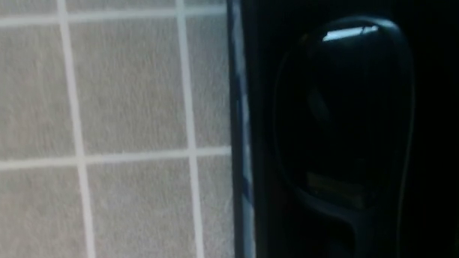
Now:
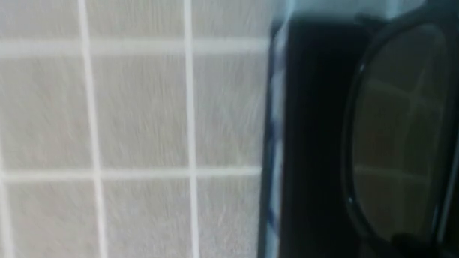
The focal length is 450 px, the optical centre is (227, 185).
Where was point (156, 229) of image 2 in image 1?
[152, 220]
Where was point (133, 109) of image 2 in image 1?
[121, 80]
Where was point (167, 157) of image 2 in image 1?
[162, 136]
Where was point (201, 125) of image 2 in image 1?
[200, 97]
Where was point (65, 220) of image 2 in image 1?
[44, 213]
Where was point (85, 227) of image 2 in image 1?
[69, 220]
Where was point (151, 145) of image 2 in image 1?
[142, 122]
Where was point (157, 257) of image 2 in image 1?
[154, 252]
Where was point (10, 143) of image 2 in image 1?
out of view
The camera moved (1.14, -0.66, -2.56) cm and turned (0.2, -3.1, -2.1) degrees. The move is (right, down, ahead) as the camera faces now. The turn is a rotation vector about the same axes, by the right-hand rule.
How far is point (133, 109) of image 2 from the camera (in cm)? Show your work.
Match in image 1: (121, 80)
Lens distortion: small
Corrected for the turn = (121, 80) rotated by (-0.2, 3.1, 2.1) degrees = (150, 79)
Disparity in y = 79 − 109 = -30 px
Pixels from centre = 79 − 185 = -106 px
Depth = (focal length × move down − pixels from centre × move ahead) ÷ disparity = (450 × (-0.66) − (-106) × (-2.56)) ÷ (-30) = (-297 − 271.36) ÷ (-30) = -568.36 ÷ (-30) = 18.9 cm
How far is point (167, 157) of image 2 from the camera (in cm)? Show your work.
Match in image 1: (162, 136)
Lens distortion: small
Corrected for the turn = (162, 136) rotated by (-0.2, 3.1, 2.1) degrees = (188, 136)
Disparity in x = 188 − 167 = 21 px
Pixels from centre = 188 − 227 = -39 px
Depth = (focal length × move right − pixels from centre × move ahead) ÷ disparity = (450 × 1.14 − (-39) × (-2.56)) ÷ 21 = (513 − 99.84) ÷ 21 = 413.16 ÷ 21 = 19.7 cm
